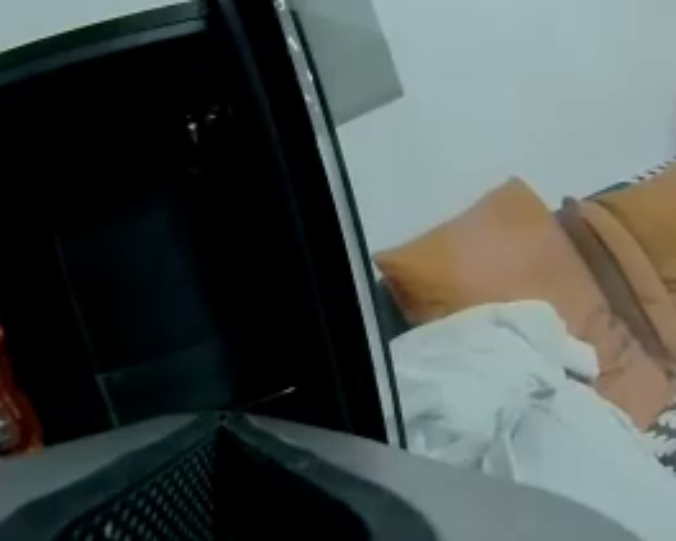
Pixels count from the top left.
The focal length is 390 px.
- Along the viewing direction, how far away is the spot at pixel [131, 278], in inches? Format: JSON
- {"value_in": 18.4}
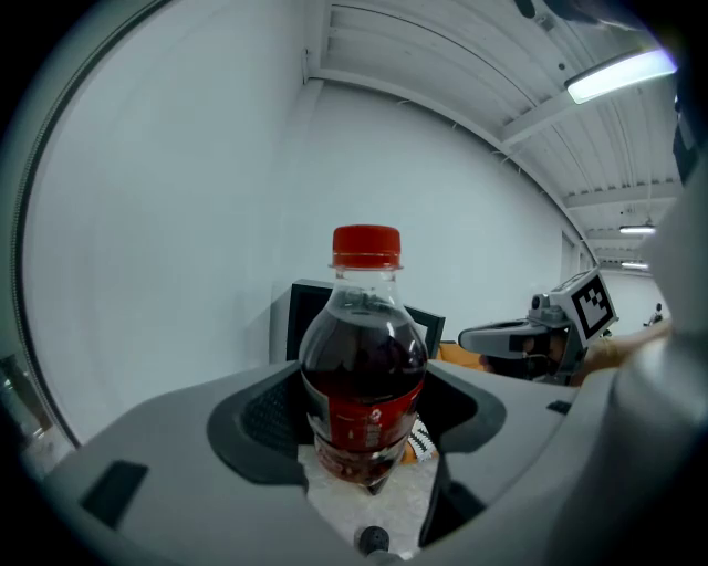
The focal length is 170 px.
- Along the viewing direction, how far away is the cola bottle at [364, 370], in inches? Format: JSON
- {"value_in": 3.1}
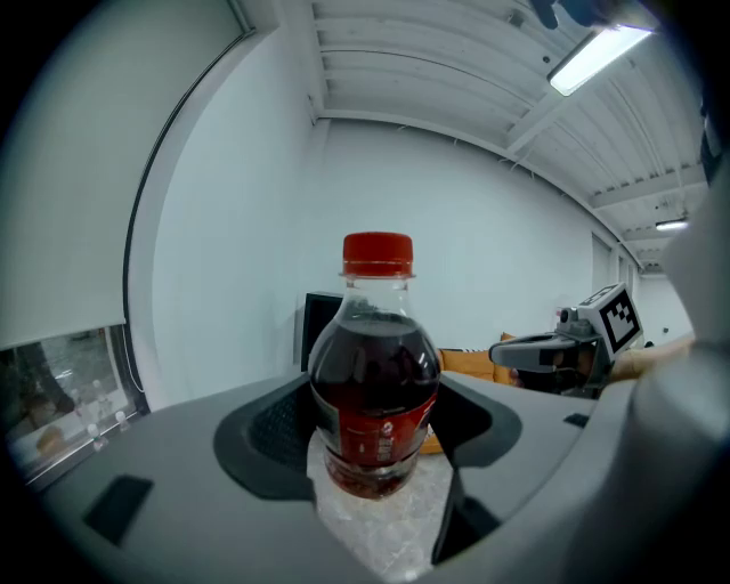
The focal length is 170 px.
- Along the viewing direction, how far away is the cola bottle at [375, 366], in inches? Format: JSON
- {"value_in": 3.1}
